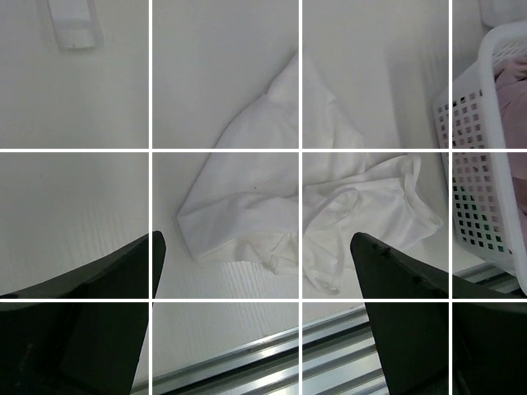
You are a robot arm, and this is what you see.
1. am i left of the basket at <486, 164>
Yep.
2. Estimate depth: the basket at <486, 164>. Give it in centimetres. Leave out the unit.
31.4
